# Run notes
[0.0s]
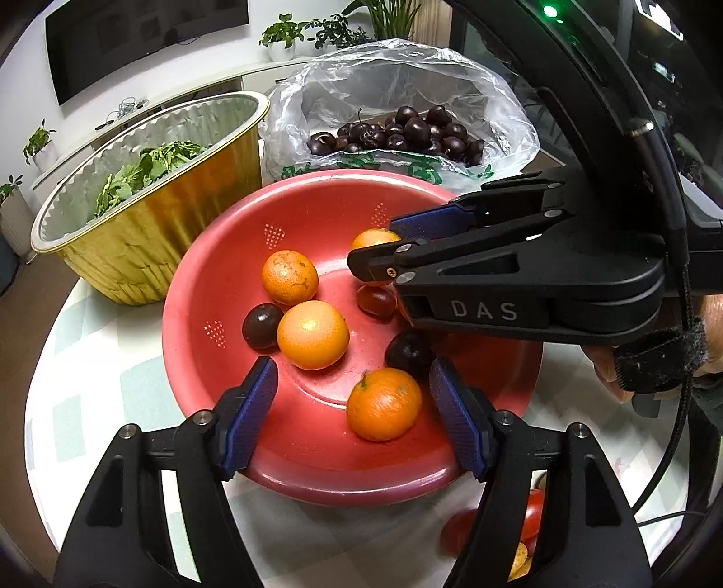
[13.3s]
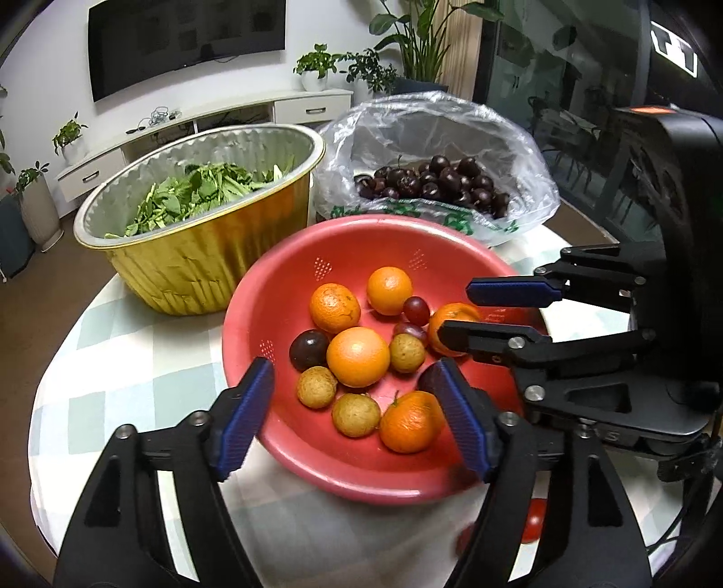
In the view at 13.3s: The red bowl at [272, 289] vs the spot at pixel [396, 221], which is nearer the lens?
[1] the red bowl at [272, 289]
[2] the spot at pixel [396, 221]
1
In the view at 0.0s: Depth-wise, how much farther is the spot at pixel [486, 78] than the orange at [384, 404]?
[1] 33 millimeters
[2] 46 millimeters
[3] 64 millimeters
3
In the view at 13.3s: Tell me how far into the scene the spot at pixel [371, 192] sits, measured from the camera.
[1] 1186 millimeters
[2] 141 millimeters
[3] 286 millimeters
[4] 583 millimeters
3
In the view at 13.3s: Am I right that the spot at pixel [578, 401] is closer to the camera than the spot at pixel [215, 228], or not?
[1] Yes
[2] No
1
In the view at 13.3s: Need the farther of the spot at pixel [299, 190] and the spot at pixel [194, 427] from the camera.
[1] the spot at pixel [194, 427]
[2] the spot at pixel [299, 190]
2
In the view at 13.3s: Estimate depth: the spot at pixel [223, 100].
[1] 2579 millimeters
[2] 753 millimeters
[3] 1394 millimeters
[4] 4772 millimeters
3
